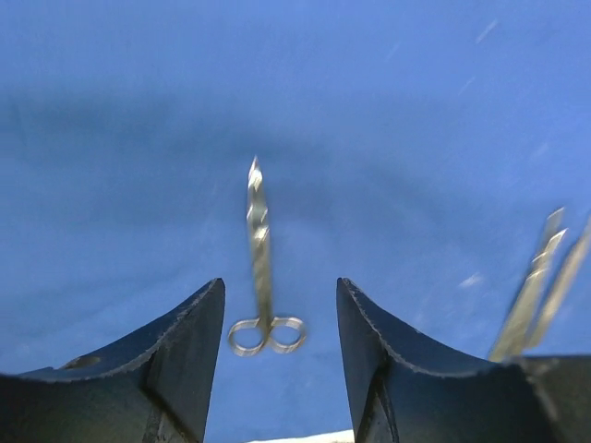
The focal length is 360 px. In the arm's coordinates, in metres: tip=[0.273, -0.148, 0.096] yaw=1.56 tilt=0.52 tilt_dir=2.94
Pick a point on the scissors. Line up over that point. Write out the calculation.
Scissors: pixel (260, 259)
Where the gripper would land: (272, 223)
Gap right in the image ≈ -0.008 m
Gap up in the image ≈ -0.024 m
Image right, in the arm's axes = (cos(yaw), sin(yaw)) = (cos(1.56), sin(1.56)) = (0.011, 1.000)
Image up, in the arm's axes = (-sin(yaw), cos(yaw)) = (-1.000, 0.011)
Move = gap right × image right + gap up × image up = -0.008 × (0.011, 1.000) + (-0.024) × (-1.000, 0.011) = (0.024, -0.008) m
Target = tip + move = (0.273, -0.148) + (0.024, -0.008) = (0.297, -0.156) m
Length of the move = √(0.024² + (-0.008)²) = 0.025 m
Lined up to begin with (within 0.02 m)? 0.025 ≥ 0.02, so no
